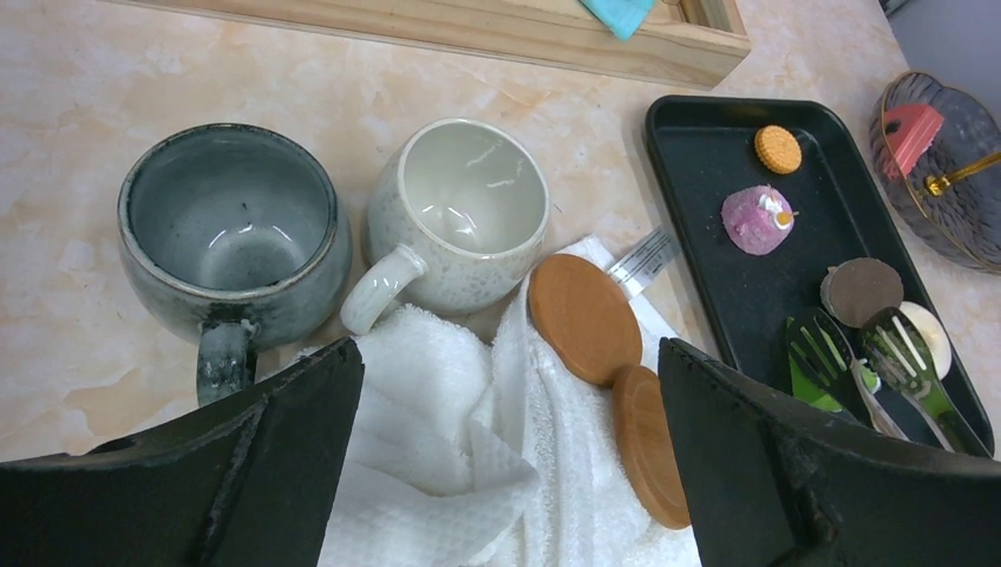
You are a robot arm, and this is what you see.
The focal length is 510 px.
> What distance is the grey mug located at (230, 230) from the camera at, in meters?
0.276 meters
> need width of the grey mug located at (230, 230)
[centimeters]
9.0 centimeters
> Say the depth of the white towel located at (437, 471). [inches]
8.4 inches
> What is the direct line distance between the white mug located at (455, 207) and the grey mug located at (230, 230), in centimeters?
12.7 centimeters
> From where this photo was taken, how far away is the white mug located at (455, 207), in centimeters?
32.1 centimeters
